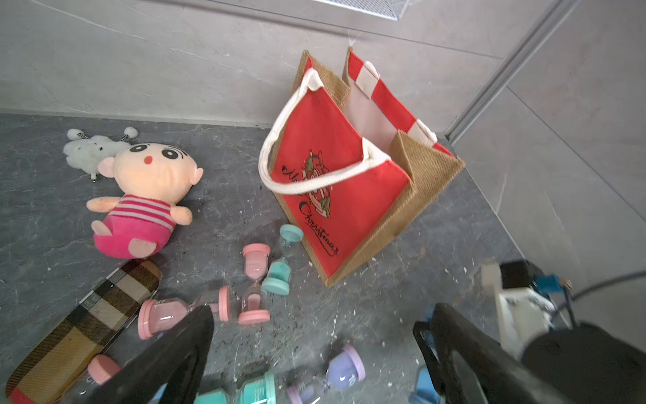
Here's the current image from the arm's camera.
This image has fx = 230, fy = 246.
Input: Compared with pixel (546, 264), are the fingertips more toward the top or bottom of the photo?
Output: Bottom.
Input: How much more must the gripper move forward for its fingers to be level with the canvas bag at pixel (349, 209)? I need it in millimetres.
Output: 203 mm.
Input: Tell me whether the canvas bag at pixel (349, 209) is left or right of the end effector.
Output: Right.
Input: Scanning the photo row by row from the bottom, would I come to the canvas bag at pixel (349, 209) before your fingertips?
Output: No.
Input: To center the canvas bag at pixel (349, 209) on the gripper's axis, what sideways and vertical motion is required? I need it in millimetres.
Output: 37 mm to the right, then 69 mm down.
